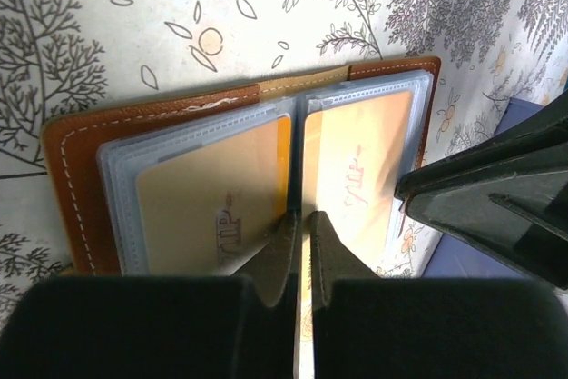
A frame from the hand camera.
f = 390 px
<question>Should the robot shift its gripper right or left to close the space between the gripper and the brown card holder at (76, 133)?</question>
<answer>Left</answer>
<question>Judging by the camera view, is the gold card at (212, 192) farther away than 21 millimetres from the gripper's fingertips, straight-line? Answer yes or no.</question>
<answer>Yes</answer>
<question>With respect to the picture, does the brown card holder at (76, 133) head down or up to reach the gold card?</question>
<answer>Down</answer>
